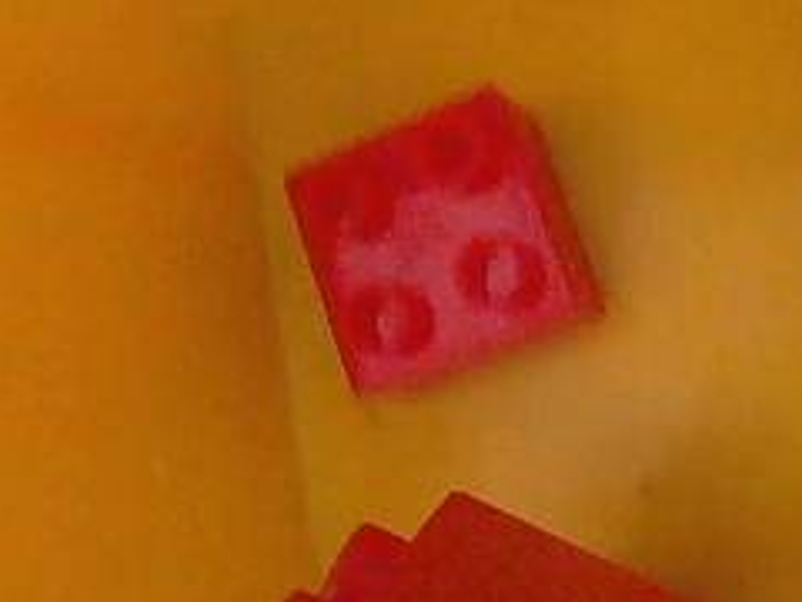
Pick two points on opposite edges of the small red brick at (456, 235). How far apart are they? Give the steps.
Real size ≈ 3.4 cm
Opposite edges: (320, 286), (564, 196)
Size in the image = √((564 − 320)² + (286 − 196)²) = 260 px
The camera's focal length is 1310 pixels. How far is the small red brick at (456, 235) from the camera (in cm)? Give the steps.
Depth = focal length × real size / size in the image = 1310 × 3.4 / 260 = 17.1 cm
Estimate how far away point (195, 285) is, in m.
0.170
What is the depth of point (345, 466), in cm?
18.6
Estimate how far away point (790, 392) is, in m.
0.172
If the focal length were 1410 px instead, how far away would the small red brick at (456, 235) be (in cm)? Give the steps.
Depth = focal length × real size / size in the image = 1410 × 3.4 / 260 = 18.4 cm
